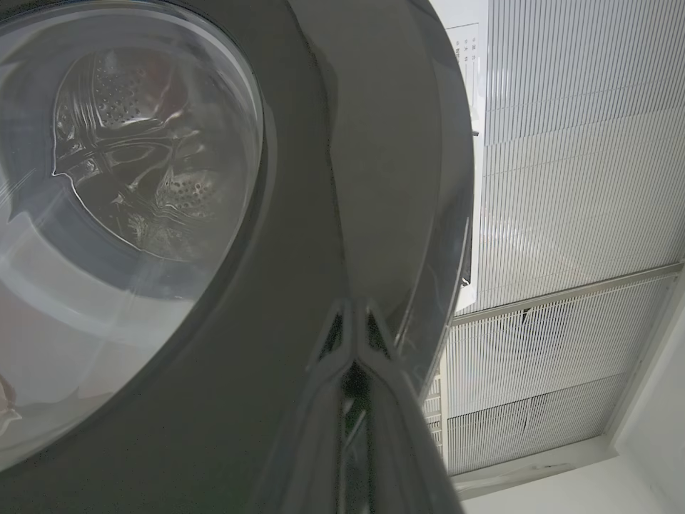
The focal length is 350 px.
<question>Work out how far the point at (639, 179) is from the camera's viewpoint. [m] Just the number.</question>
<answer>1.61</answer>
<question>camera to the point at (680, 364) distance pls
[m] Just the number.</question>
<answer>1.86</answer>
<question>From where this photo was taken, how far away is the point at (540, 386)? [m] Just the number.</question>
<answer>2.18</answer>
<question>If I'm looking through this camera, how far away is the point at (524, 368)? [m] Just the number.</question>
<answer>2.09</answer>
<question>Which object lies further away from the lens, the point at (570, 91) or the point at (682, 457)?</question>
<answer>point at (682, 457)</answer>
